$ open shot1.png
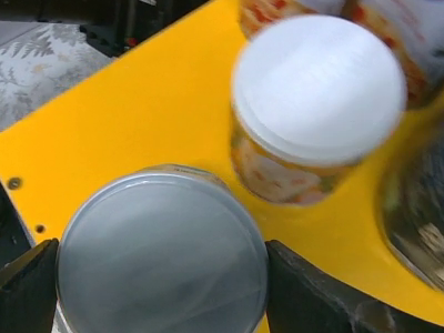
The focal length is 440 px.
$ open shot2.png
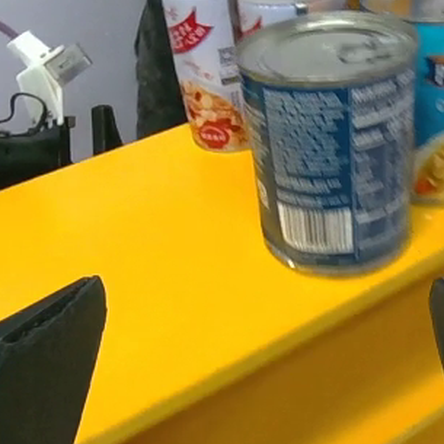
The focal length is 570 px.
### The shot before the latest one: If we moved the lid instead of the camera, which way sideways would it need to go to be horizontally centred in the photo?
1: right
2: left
2

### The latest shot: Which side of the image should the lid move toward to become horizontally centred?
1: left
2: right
1

